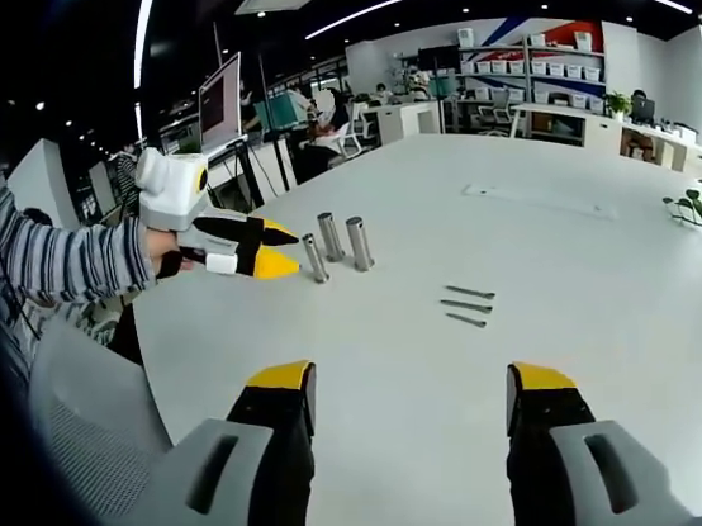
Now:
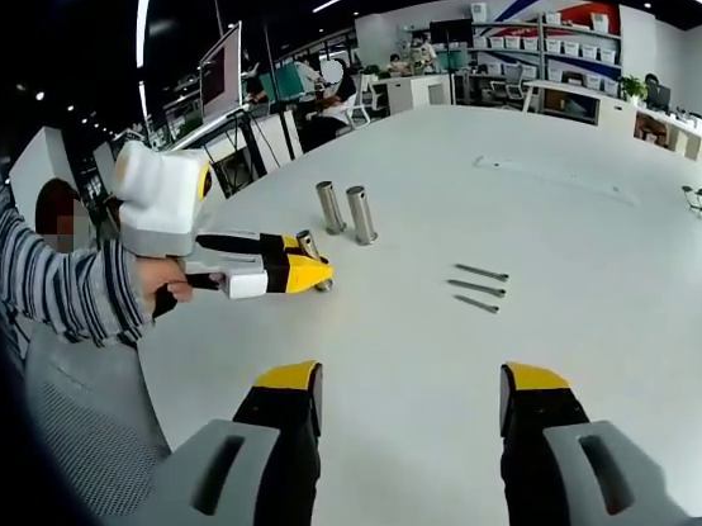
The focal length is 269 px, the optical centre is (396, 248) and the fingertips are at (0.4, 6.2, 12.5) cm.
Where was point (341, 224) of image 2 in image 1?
[340, 253]
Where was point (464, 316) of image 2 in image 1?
[455, 332]
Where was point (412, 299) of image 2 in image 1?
[407, 318]
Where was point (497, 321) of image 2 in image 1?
[484, 335]
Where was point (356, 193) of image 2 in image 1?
[355, 223]
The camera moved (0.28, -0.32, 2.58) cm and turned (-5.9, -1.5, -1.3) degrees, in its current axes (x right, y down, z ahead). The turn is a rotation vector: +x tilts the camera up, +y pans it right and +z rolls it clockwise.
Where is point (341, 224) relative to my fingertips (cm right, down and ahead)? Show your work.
Same point in image 1: (340, 253)
Lens distortion: small
Without the rotation = (340, 253) rotated by (5.9, 1.5, 1.3) degrees = (347, 224)
Parallax in x = 347 - 341 = 6 px, too small to triangulate
Depth by eye ≈ 32.9 cm
Right of the camera = (x - centre x) × depth / focal length = (341 - 396) × 32.9 / 269 = -6.7 cm
Down from the camera = (y - centre y) × depth / focal length = (224 - 248) × 32.9 / 269 = -2.9 cm
Offset = (right, down, depth) - fingertips = (-6.7, -2.9, 32.9) - (0.4, 6.2, 12.5) = (-7.1, -9.1, 20.4) cm
Would the fingertips close on that exact spot? no
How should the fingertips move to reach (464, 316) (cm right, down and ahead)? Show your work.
Same point in image 1: (455, 332)
Lens distortion: too large to triangulate
Depth by eye ≈ 21.0 cm
Right of the camera ≈ 5.6 cm
Down from the camera ≈ 5.6 cm
Offset = (right, down, depth) - fingertips = (5.6, 5.6, 21.0) - (0.4, 6.2, 12.5) = (5.2, -0.6, 8.5) cm
Would the fingertips close on that exact spot? no
